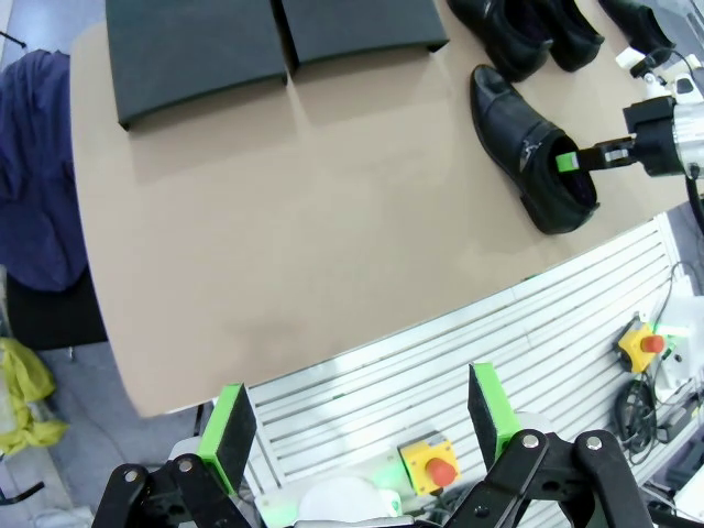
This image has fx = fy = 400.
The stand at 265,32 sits 42 centimetres from the camera.
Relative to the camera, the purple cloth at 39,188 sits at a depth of 69 centimetres.
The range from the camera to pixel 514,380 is 65 centimetres.
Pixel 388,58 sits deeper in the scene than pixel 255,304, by 7 centimetres.
